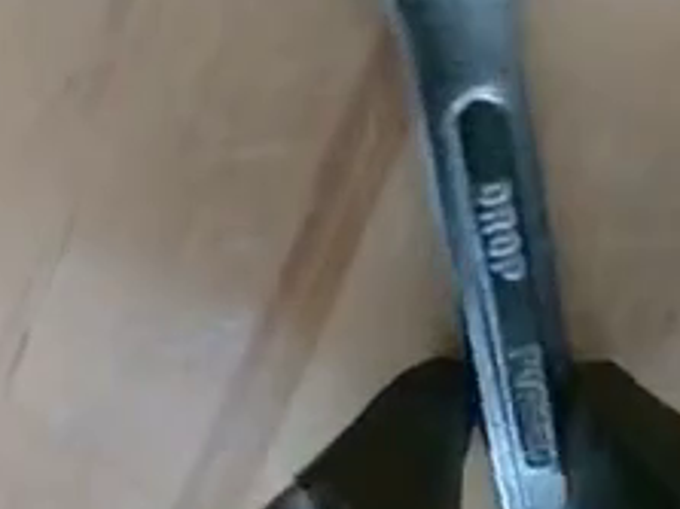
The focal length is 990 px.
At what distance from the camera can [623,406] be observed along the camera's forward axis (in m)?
0.088

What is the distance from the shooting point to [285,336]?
0.319 feet

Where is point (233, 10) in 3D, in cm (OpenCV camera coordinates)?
(-0.9, -2.0, 8.3)

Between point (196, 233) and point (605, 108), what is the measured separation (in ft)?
0.127

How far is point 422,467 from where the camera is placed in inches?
3.01

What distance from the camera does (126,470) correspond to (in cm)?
10.2

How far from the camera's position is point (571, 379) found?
99 millimetres

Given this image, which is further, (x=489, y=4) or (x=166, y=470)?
(x=166, y=470)

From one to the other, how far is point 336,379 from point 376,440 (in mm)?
19

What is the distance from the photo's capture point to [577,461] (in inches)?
3.68

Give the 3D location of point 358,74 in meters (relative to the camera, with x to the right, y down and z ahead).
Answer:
(0.002, -0.016, 0.085)

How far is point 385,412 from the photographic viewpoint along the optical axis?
0.286 ft

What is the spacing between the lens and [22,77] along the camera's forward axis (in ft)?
0.275

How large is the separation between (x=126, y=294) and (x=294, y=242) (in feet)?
0.053

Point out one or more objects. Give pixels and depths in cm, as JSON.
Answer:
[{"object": "silver wrench", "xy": [489, 193], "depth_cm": 8.7}]

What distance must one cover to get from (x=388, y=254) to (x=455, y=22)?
24 mm

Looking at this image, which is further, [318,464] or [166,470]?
[166,470]
